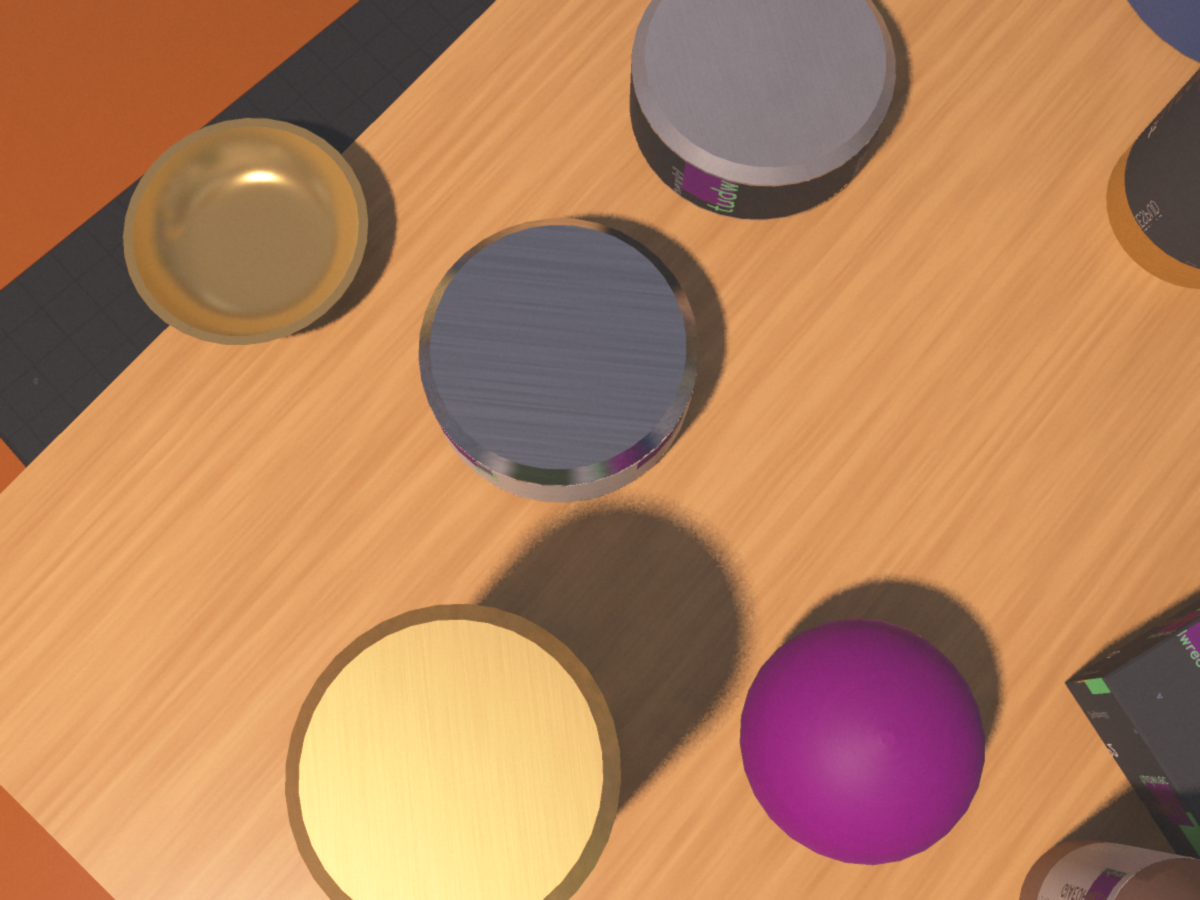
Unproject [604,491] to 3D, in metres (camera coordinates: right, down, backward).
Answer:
(0.001, 0.013, -0.382)

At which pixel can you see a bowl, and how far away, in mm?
(245, 231), 409 mm

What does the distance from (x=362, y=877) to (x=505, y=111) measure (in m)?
0.265

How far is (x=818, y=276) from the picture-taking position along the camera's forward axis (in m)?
0.410

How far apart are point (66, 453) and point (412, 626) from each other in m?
0.182

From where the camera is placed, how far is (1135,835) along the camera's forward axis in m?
0.368

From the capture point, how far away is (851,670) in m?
0.319

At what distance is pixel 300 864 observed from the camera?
36.6cm

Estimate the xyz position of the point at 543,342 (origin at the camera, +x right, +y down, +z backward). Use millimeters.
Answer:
(-17, -32, -367)

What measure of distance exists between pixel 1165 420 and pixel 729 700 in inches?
6.67

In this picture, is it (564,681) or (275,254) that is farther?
(275,254)

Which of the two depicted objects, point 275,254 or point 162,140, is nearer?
point 275,254

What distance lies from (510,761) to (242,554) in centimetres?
15.7

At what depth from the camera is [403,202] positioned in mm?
416

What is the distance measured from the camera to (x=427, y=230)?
0.413 m

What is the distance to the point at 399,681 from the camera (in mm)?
270

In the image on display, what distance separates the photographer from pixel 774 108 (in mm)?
385

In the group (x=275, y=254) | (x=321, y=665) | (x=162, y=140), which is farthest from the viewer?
(x=162, y=140)
